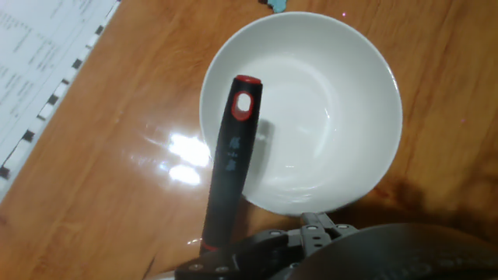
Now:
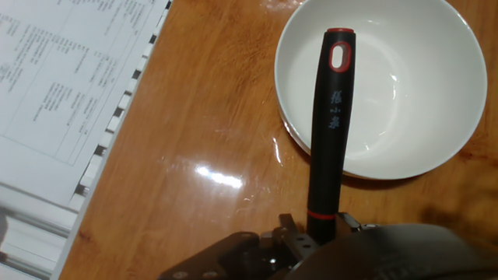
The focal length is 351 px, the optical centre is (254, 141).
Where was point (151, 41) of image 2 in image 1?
[97, 32]
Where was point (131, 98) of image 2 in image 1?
[67, 87]
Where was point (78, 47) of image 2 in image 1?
[20, 26]
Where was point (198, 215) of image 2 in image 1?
[117, 214]
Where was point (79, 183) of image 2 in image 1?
[3, 166]
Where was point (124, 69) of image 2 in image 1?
[65, 56]
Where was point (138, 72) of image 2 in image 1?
[79, 62]
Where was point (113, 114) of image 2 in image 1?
[48, 101]
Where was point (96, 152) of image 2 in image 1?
[24, 137]
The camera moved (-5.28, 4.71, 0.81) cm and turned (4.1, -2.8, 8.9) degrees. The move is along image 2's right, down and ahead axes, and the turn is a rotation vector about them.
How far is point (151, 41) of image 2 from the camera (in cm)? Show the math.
In image 1: (97, 32)
Lens distortion: small
With the camera's turn undone = (97, 32) rotated by (-4.1, 2.8, -8.9) degrees = (107, 84)
Parallax in x = 107 - 151 = -44 px
Pixels from centre = 107 - 254 = -147 px
Depth = (focal length · move right - pixels from centre · move ahead) / parallax = (351 · (-5.28) - (-147) · 0.81) / (-44) = (-1853.28 - (-119.07)) / (-44) = -1734.21 / (-44) = 39.4 cm
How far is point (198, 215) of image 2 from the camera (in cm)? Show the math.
In image 1: (117, 214)
Lens distortion: small
With the camera's turn undone = (117, 214) rotated by (-4.1, 2.8, -8.9) degrees = (149, 258)
Parallax in x = 149 - 198 = -49 px
Pixels from centre = 149 - 254 = -105 px
Depth = (focal length · move right - pixels from centre · move ahead) / parallax = (351 · (-5.28) - (-105) · 0.81) / (-49) = (-1853.28 - (-85.05)) / (-49) = -1768.23 / (-49) = 36.1 cm
